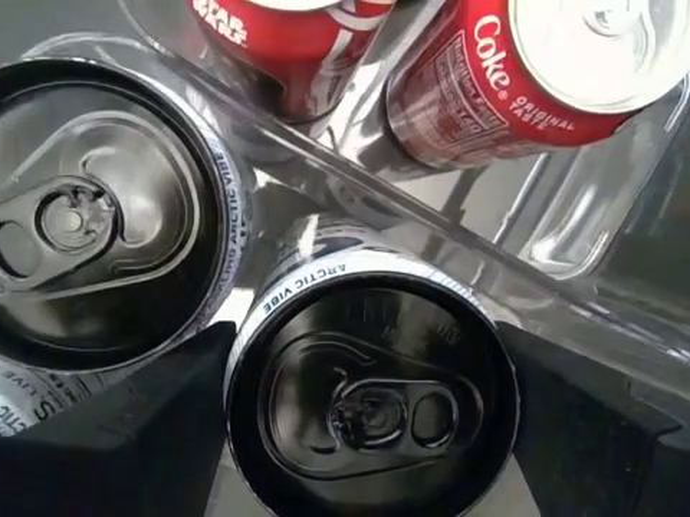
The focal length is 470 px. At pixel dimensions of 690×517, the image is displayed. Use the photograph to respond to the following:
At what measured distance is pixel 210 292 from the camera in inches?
3.26

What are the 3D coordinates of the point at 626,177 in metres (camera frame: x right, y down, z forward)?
(0.152, -0.044, 0.257)

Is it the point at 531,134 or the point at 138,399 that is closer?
the point at 138,399

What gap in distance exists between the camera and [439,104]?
165 millimetres

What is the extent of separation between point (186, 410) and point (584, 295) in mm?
231

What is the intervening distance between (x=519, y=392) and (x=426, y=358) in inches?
0.79

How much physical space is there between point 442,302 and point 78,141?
2.71 inches

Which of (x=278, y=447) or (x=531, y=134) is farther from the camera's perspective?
(x=531, y=134)

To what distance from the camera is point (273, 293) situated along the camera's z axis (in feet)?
0.301

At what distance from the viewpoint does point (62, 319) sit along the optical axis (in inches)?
3.11

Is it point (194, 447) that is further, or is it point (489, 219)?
point (489, 219)

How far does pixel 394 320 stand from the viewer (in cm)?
8.6

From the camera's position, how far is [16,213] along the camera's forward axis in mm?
75

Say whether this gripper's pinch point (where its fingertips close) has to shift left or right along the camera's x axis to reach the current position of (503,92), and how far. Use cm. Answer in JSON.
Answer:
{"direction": "right", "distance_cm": 3.7}

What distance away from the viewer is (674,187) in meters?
0.243

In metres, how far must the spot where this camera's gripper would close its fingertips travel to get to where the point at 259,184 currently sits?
0.144

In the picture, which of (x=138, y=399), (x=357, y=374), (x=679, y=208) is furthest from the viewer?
(x=679, y=208)

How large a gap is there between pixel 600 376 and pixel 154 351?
75 mm

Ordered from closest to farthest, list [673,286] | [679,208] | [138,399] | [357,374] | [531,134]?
[138,399] < [357,374] < [531,134] < [673,286] < [679,208]

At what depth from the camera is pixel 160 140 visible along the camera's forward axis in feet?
0.252

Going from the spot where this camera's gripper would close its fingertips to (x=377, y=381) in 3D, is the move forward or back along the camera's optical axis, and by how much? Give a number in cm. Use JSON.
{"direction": "back", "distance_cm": 2.2}

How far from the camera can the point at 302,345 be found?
0.086m

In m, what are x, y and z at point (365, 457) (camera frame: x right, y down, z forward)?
(0.004, 0.038, 0.089)

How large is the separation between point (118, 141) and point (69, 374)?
4.2 centimetres

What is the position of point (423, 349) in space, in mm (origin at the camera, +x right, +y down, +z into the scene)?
(15, 17, 88)

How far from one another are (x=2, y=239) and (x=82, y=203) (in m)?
0.016

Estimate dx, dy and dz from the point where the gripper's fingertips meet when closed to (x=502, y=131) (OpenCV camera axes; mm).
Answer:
(42, -59, 32)
